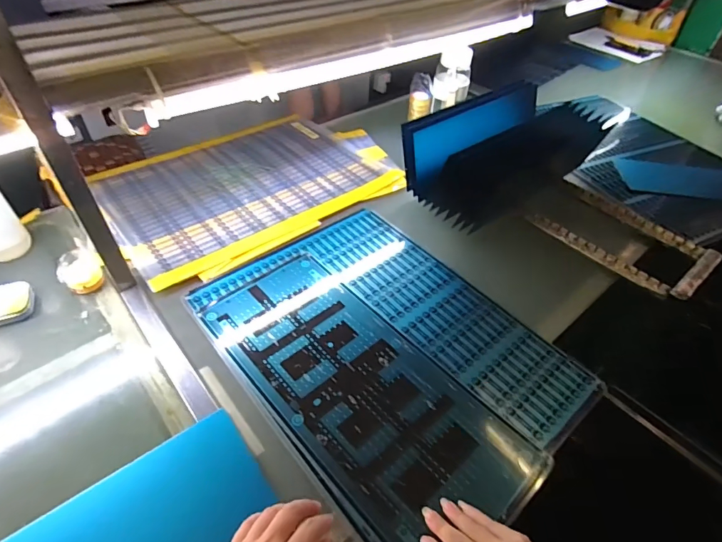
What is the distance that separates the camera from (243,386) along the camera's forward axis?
0.57 m

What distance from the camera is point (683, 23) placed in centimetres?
149.4

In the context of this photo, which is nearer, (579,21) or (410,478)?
(410,478)

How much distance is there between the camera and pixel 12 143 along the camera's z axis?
0.66m

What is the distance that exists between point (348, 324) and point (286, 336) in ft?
0.32

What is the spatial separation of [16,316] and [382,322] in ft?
1.79

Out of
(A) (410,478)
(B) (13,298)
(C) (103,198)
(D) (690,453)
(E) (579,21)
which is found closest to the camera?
(A) (410,478)

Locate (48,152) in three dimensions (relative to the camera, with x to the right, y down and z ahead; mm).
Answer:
(-371, -141, 498)

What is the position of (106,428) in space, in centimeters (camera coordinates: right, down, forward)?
(-33.5, 20.8, 55.1)

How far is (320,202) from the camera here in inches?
33.55

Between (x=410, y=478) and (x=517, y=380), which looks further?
(x=517, y=380)

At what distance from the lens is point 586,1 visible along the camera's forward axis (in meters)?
1.00

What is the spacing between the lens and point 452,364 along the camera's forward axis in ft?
2.00

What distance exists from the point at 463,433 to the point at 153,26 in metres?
0.75

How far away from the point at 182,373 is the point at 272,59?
0.47 metres

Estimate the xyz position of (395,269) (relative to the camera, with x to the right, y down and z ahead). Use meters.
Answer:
(0.060, -0.002, 0.734)

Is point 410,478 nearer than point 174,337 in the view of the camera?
Yes

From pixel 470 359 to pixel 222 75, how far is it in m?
0.54

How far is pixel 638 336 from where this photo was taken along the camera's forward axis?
1430 millimetres

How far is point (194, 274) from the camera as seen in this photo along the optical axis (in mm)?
701

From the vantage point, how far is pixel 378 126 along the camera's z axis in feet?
3.99

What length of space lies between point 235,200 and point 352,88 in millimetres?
1475

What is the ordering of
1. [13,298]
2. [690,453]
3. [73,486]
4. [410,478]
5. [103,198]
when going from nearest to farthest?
1. [410,478]
2. [73,486]
3. [13,298]
4. [103,198]
5. [690,453]
